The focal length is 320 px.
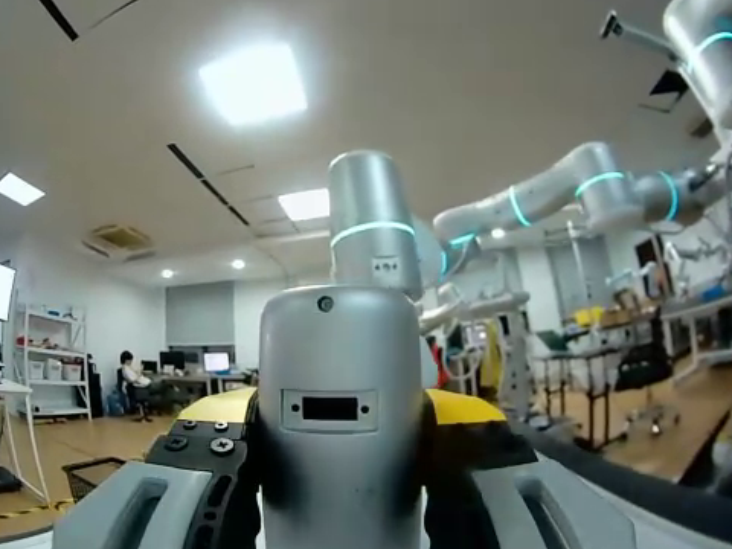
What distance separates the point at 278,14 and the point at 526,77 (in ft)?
5.842

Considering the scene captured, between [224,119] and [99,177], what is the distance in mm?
1496

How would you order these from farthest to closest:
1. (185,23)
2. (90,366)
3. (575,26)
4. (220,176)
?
(90,366) > (220,176) > (575,26) > (185,23)

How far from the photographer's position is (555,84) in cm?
190.0

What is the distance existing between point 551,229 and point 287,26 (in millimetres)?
4551

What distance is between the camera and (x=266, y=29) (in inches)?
53.68

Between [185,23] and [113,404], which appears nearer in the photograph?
[185,23]

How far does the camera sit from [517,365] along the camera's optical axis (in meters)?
2.078

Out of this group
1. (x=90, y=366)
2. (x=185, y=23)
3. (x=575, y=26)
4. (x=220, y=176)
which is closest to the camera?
(x=185, y=23)

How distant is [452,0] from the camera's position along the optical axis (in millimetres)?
1284

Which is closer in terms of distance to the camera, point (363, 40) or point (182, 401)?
point (363, 40)

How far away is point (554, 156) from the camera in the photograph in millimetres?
2917

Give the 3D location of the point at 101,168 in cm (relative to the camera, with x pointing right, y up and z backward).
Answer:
(-236.4, 91.5, -205.7)

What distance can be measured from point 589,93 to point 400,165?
6.426 ft

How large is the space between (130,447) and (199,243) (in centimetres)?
281.7

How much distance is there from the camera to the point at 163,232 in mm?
3515

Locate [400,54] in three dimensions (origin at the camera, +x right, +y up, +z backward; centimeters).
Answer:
(23.7, 137.7, -168.2)

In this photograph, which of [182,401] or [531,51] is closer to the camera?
[531,51]

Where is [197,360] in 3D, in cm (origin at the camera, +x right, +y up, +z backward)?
(-289.2, -154.5, -493.4)

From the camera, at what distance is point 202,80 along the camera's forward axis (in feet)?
5.024

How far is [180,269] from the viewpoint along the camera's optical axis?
4702 millimetres

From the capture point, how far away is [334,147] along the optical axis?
2556 mm

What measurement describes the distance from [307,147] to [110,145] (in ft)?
5.607
